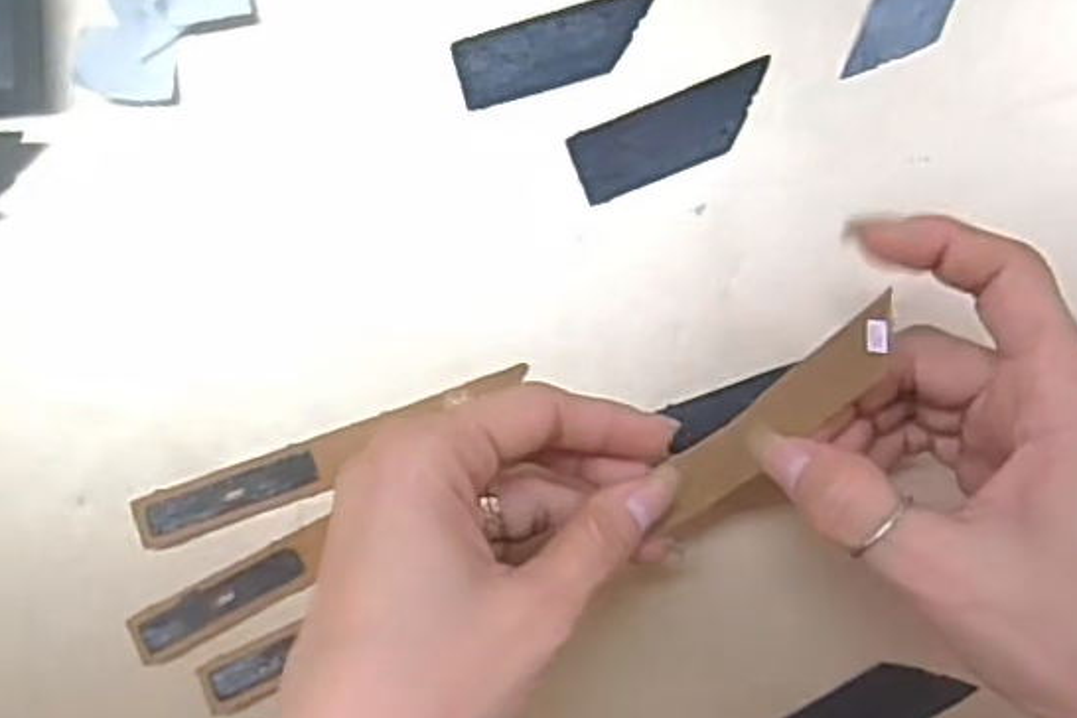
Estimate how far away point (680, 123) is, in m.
0.343
